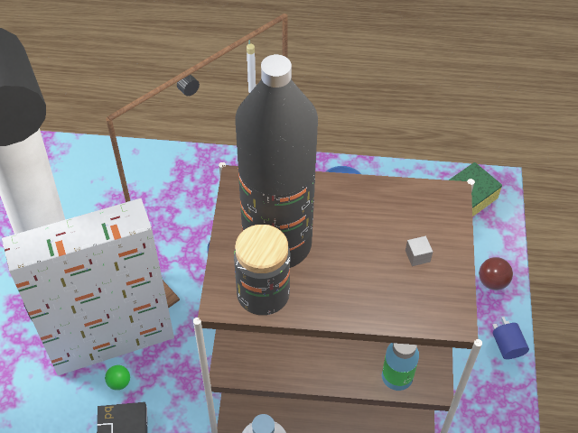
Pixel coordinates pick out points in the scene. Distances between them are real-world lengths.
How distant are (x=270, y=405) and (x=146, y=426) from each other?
19.4cm

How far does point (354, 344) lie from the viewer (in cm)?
126.3

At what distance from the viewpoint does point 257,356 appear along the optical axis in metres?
1.25

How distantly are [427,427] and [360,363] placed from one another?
8.55 inches

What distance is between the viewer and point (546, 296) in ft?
8.25

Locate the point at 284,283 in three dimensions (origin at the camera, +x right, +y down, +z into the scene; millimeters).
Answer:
(-5, 78, 1040)

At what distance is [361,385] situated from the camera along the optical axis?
4.023ft

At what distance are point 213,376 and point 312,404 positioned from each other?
23.5 cm

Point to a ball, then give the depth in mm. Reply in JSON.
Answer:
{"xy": [496, 273], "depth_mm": 1508}

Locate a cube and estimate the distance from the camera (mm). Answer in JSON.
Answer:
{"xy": [418, 251], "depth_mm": 1106}

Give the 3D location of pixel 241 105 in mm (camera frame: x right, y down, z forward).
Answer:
(-50, -118, 949)

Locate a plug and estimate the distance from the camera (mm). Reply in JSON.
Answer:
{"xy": [509, 339], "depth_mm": 1455}

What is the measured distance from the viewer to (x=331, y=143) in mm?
2834

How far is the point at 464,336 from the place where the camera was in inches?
41.92

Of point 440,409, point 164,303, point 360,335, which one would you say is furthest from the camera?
point 164,303

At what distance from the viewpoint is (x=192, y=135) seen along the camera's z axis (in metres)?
2.85

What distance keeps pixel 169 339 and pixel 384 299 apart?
514 millimetres

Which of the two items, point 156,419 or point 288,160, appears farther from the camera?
point 156,419

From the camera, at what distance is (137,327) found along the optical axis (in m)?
1.42
